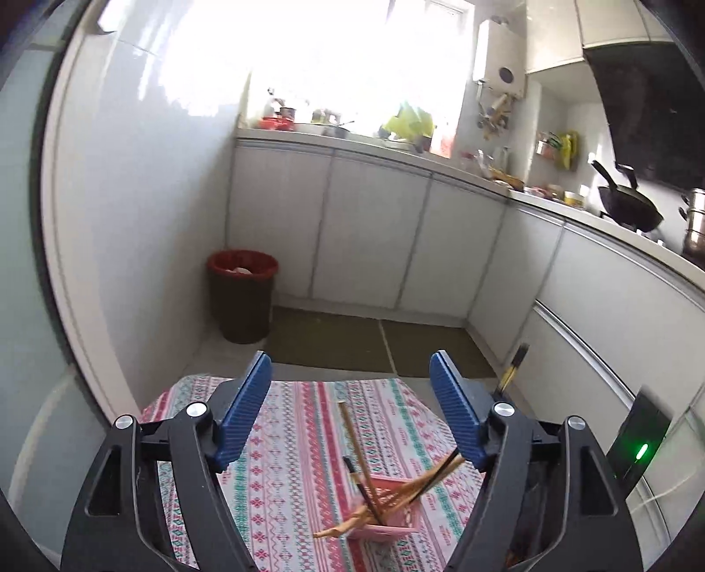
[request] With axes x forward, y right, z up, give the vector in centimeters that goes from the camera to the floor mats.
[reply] 113.6, 9.1, -25.4
